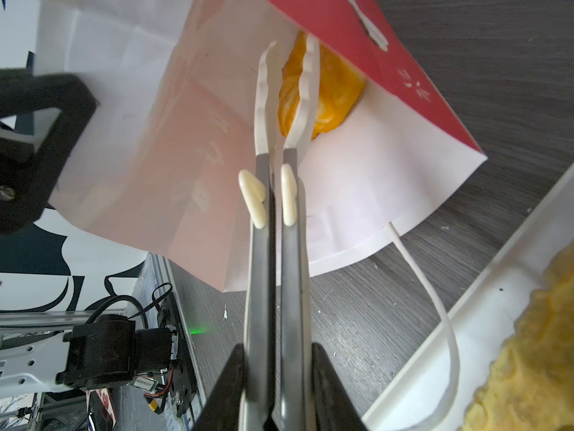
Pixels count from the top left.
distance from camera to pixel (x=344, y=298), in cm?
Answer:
21.8 cm
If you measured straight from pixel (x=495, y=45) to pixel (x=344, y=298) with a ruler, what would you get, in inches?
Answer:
8.2 in
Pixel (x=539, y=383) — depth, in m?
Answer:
0.108 m
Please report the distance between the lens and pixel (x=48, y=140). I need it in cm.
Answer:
11.4 cm
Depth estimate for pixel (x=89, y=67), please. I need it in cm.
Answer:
10.8 cm
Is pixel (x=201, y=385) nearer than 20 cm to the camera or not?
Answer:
no
